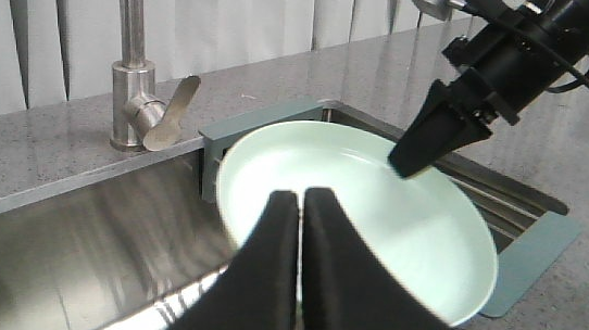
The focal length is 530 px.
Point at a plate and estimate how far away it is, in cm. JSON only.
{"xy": [379, 210], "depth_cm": 38.8}
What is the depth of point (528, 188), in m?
0.599
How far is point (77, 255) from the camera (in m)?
0.556
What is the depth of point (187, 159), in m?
0.620
